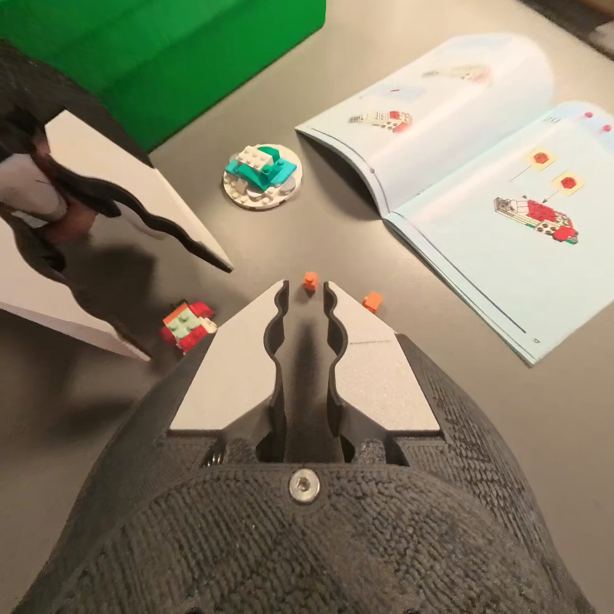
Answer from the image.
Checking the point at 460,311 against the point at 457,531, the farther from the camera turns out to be the point at 460,311.
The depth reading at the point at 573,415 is 13.4 centimetres.
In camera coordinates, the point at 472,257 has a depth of 16.8 centimetres.
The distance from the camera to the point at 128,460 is 5.8 centimetres.
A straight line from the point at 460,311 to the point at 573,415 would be 7.4 centimetres long.
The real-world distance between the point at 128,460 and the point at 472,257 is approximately 19.6 centimetres.
